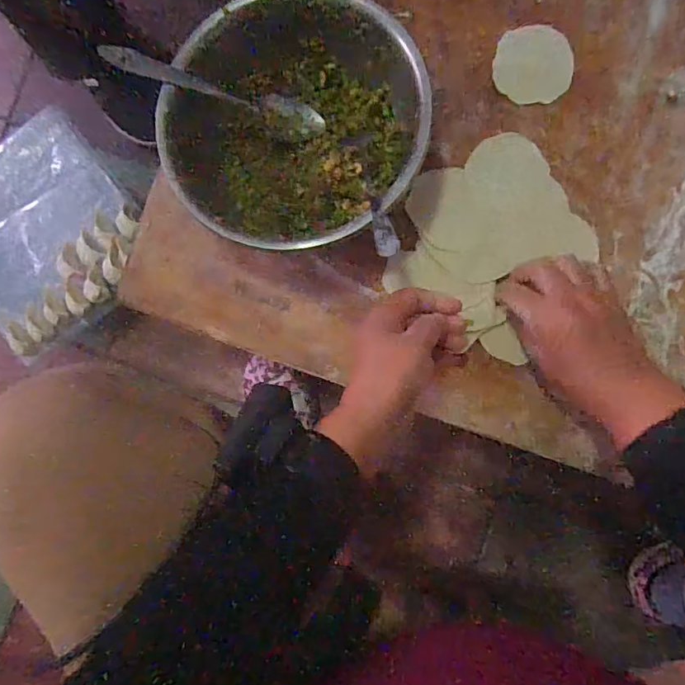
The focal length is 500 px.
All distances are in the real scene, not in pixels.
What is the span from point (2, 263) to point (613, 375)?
77.3 cm

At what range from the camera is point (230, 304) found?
479mm

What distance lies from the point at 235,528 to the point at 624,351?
29.3 cm

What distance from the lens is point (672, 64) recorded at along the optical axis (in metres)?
0.466

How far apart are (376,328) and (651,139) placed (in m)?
0.327

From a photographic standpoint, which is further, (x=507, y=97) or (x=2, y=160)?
(x=2, y=160)

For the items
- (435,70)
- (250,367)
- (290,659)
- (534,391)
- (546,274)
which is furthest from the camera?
(250,367)

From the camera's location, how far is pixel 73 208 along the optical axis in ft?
2.304

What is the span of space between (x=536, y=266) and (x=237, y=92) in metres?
0.295

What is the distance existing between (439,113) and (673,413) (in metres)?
0.331

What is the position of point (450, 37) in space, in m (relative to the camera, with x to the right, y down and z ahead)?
(0.104, -0.295, 0.483)

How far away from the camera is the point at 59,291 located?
2.222 feet

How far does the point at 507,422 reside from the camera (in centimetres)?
43.8

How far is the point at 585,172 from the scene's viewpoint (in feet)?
1.510

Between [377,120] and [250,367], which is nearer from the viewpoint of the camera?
[377,120]

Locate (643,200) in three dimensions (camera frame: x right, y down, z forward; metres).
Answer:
(0.274, -0.130, 0.454)

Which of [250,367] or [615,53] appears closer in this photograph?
[615,53]

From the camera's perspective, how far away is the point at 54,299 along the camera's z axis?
2.220 ft

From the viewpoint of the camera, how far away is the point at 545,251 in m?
0.453

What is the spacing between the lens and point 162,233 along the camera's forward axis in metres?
0.492

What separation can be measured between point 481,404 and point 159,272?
1.085ft

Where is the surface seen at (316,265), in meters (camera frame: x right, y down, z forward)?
(-0.024, -0.073, 0.470)

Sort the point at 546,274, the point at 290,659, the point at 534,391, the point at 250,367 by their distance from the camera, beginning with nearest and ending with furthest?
the point at 290,659
the point at 546,274
the point at 534,391
the point at 250,367
